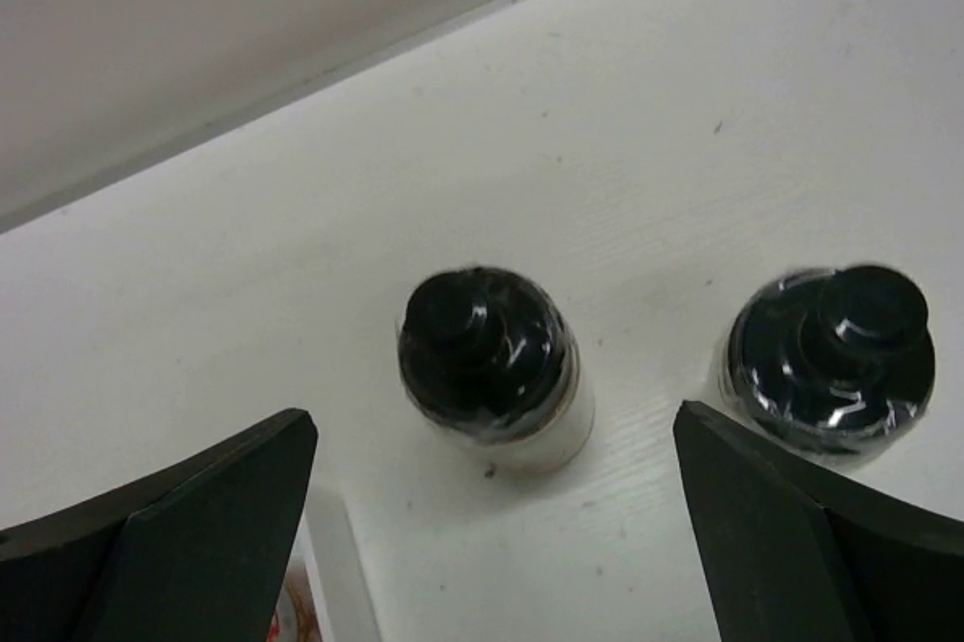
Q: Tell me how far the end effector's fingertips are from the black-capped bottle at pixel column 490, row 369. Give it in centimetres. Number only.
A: 5.0
